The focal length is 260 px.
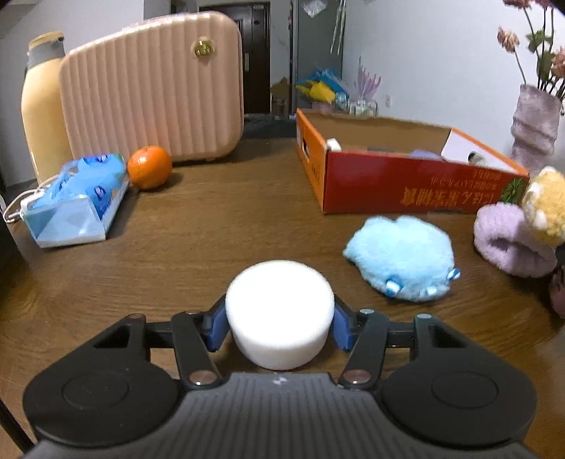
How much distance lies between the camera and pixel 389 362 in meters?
0.138

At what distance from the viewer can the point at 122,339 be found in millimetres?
80

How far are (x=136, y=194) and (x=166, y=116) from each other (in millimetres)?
121

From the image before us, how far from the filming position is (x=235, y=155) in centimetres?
41.5

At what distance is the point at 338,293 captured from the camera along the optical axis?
18.5 centimetres

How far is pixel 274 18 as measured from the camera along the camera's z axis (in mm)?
3255

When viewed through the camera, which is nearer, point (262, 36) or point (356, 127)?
point (356, 127)

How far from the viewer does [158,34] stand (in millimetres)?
249

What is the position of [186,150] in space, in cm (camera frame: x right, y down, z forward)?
(-14.1, -12.6, 36.2)

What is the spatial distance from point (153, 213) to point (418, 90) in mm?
1514

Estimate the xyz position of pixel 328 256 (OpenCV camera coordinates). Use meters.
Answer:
(0.039, 0.017, 0.218)

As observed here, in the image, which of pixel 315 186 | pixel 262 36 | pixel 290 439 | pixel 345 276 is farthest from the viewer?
pixel 262 36

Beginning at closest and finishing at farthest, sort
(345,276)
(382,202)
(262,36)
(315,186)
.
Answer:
(345,276) < (382,202) < (315,186) < (262,36)

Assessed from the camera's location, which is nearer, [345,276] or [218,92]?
[345,276]

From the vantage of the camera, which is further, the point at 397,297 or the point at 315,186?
the point at 315,186

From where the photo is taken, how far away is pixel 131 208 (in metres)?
0.282

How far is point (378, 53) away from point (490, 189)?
6.316 ft

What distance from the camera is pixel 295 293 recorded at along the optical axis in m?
0.129

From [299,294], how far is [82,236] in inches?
9.31

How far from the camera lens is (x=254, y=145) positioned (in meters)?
0.461

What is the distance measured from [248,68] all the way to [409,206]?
4.547 m

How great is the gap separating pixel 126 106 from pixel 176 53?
10.6 centimetres

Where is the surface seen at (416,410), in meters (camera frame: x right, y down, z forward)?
(0.030, 0.038, 0.043)
